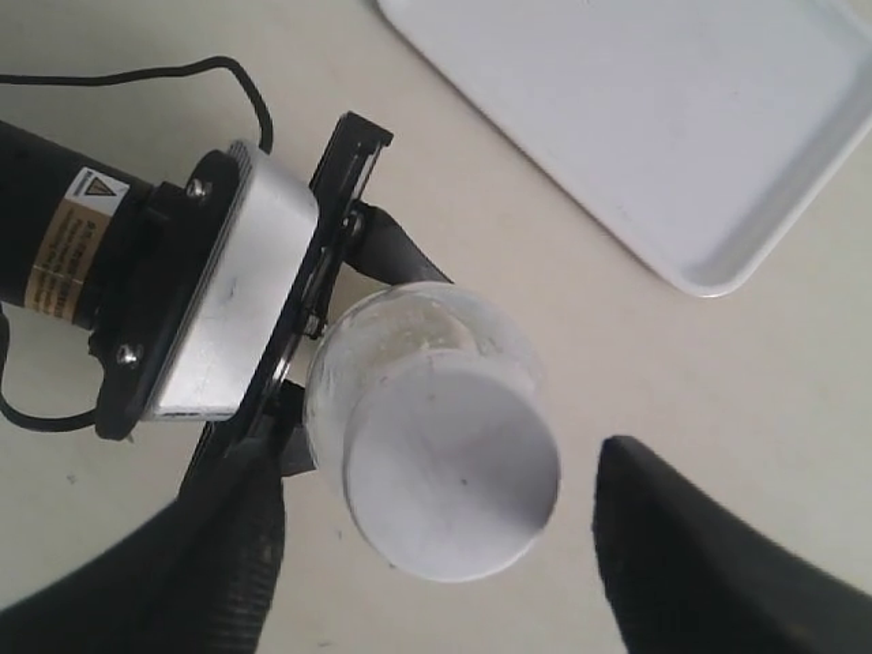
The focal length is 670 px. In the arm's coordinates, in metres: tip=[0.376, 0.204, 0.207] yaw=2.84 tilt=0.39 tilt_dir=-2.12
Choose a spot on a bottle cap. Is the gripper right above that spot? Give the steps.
Bottle cap: at (450, 470)
Going straight down, the gripper lands at: (439, 482)
Gap right in the image ≈ 0.003 m
Gap up in the image ≈ 0.002 m
Image right, in the arm's axes = (cos(yaw), sin(yaw)) = (cos(2.84), sin(2.84)) = (-0.955, 0.297)
Image up, in the arm's axes = (-sin(yaw), cos(yaw)) = (-0.297, -0.955)
Move = gap right × image right + gap up × image up = 0.003 × (-0.955, 0.297) + 0.002 × (-0.297, -0.955) = (-0.003, -0.001) m
Goal = tip + move = (0.376, 0.204) + (-0.003, -0.001) = (0.373, 0.203) m
Length of the move = √((-0.003)² + (-0.001)²) = 0.003 m
Lined up (within 0.02 m)? 0.003 < 0.02, so yes
